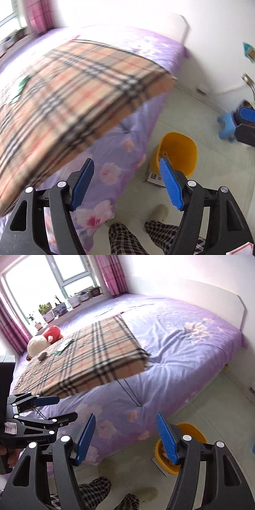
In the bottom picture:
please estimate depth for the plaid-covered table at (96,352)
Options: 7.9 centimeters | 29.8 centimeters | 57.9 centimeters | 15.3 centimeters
29.8 centimeters
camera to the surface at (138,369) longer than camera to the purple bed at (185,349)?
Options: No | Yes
No
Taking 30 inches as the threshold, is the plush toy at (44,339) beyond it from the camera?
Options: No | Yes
Yes
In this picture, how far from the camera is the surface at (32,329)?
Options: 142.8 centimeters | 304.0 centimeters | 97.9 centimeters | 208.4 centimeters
142.8 centimeters
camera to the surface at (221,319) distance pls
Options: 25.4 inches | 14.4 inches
25.4 inches
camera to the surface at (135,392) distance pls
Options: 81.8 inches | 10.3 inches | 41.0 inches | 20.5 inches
20.5 inches
